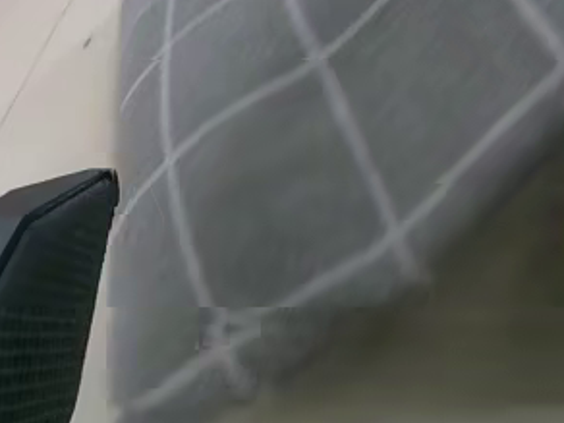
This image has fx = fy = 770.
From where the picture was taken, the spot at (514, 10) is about 3.7 inches away.
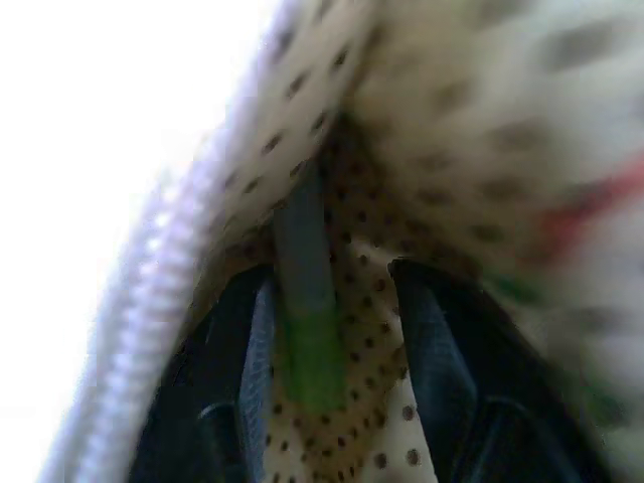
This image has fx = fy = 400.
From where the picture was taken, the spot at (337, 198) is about 4.2 inches away.
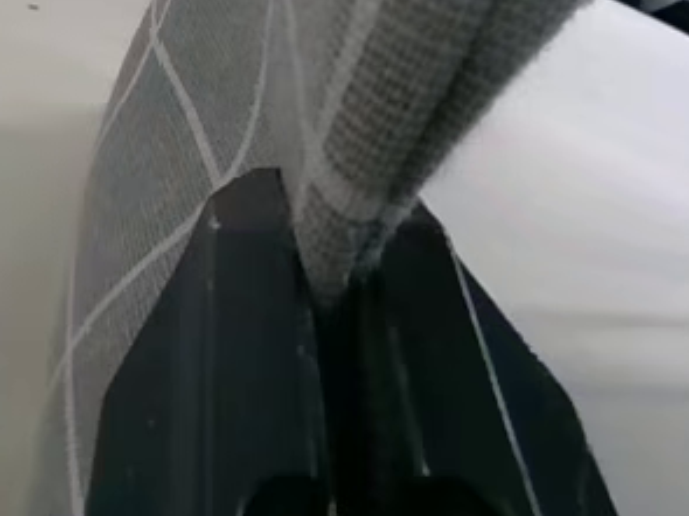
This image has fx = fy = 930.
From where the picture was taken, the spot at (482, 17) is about 2.4 inches away.
